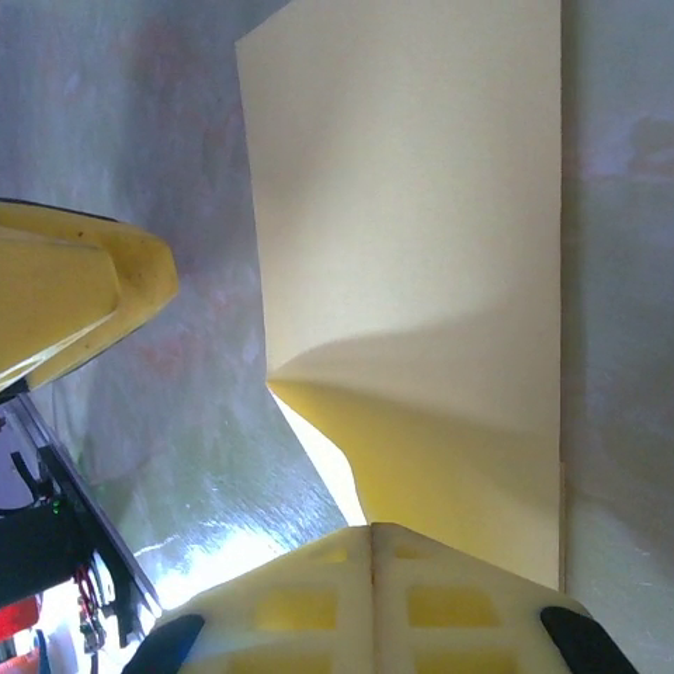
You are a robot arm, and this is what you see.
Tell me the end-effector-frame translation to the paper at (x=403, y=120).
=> right 0.7 cm / up 6.5 cm / forward 5.7 cm
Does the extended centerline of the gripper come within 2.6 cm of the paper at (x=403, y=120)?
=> no
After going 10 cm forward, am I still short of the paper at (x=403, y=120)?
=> no
